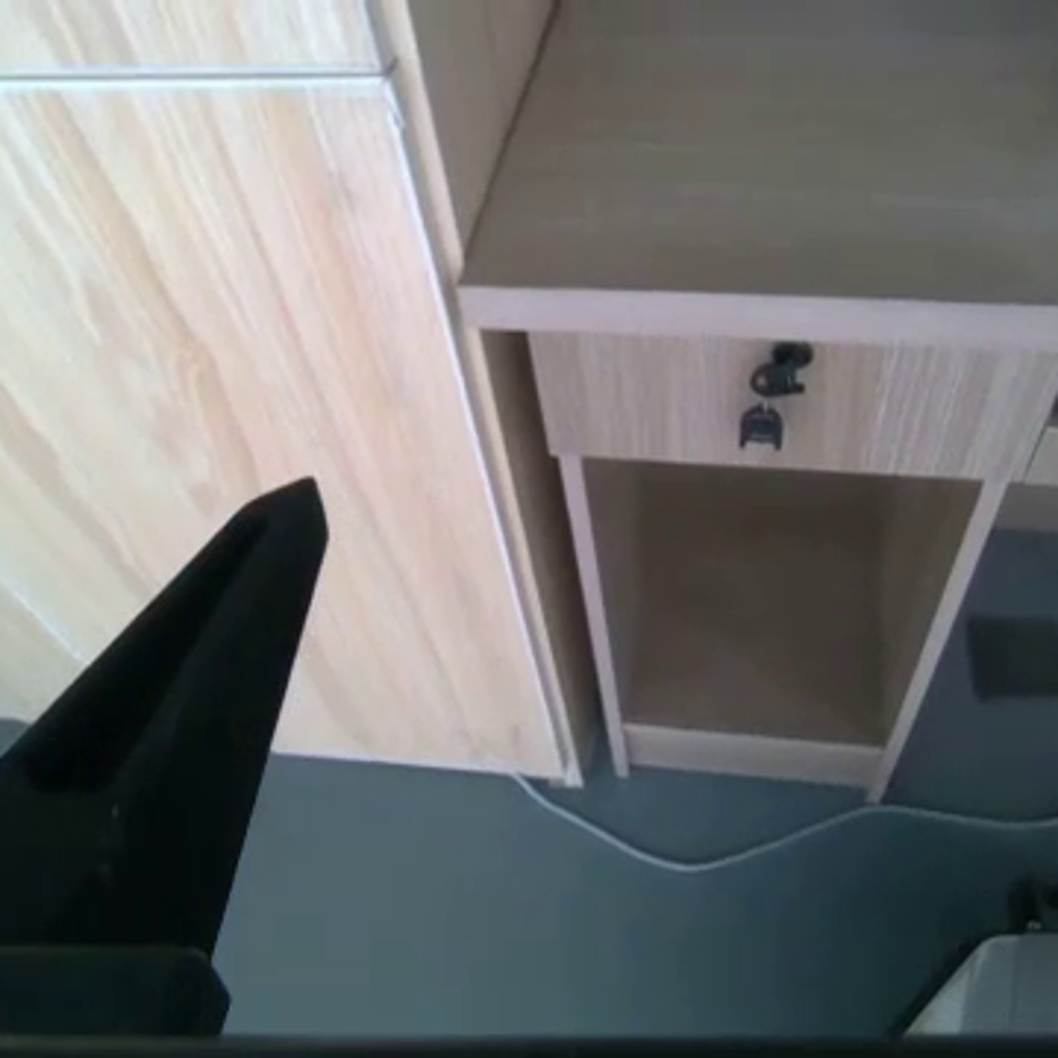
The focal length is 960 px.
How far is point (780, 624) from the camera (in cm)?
104.8
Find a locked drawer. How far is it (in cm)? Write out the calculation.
Location: (871, 409)
Opposite edges: (542, 392), (1044, 417)
Apparent span = sqrt((1044 - 542)**2 + (417 - 392)**2) = 503 px
True span ~ 29.6 cm
Distance from the camera = focal length * true span / apparent span = 960 * 29.6 / 503 = 56.5 cm
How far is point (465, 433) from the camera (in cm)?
58.0
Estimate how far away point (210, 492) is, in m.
0.648
